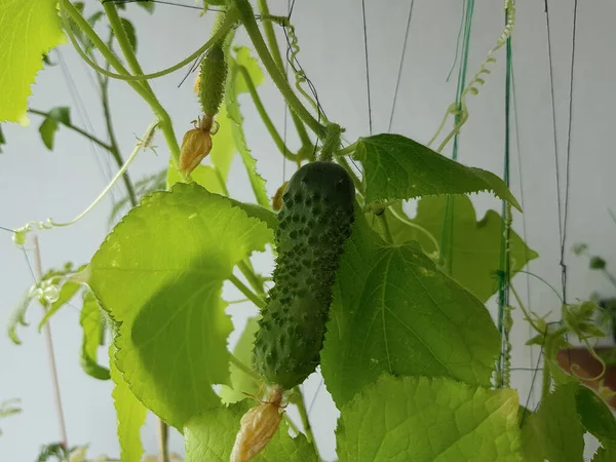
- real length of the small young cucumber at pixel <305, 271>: 96 mm
